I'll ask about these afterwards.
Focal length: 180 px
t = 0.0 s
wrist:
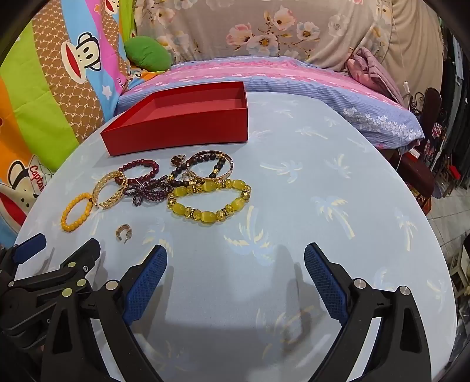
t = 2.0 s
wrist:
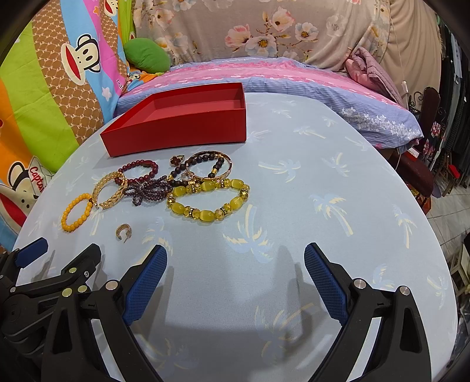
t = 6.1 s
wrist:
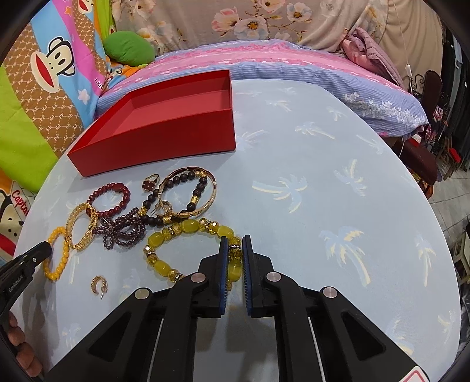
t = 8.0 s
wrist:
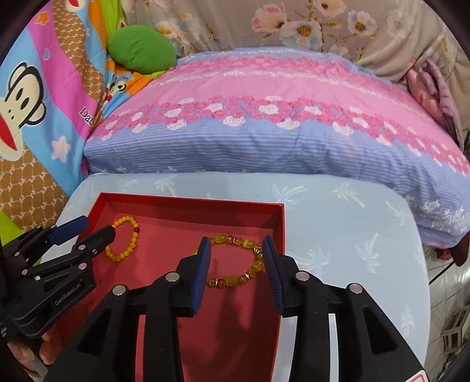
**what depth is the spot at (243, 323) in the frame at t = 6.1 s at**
roughly 9.7 cm

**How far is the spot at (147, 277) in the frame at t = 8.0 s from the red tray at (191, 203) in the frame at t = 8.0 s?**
roughly 10.4 cm

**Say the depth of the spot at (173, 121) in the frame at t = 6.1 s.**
roughly 16.2 cm

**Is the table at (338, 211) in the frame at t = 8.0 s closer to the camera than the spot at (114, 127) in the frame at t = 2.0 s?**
yes

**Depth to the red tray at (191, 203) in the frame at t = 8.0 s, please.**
roughly 18.6 cm

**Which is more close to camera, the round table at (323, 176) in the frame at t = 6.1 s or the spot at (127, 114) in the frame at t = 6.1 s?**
the round table at (323, 176) in the frame at t = 6.1 s

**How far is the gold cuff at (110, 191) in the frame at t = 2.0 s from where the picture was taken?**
roughly 20.3 cm

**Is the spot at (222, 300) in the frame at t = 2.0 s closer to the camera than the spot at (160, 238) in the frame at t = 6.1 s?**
yes

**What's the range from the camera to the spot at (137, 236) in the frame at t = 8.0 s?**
roughly 21.1 cm

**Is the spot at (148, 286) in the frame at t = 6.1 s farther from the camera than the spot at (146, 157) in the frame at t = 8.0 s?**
no

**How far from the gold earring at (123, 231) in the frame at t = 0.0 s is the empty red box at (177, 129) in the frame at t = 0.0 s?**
roughly 15.3 cm

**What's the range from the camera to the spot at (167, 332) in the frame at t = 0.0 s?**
roughly 9.6 cm

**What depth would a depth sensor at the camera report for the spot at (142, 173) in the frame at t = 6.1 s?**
roughly 19.5 cm

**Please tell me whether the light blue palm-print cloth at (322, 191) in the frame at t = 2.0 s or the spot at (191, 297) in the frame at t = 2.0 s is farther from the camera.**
the light blue palm-print cloth at (322, 191) in the frame at t = 2.0 s

